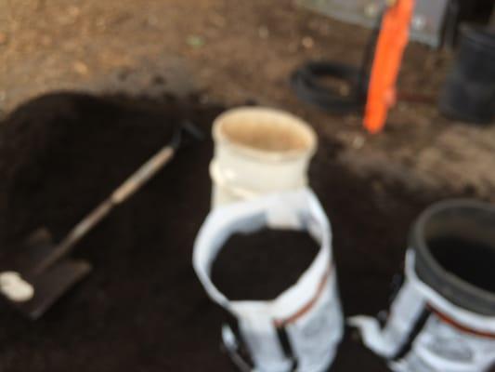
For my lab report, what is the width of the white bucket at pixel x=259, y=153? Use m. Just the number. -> 0.31
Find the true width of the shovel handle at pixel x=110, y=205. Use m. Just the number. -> 0.03
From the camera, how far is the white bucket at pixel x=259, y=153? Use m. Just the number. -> 1.83
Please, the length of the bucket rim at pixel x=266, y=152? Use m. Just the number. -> 0.28
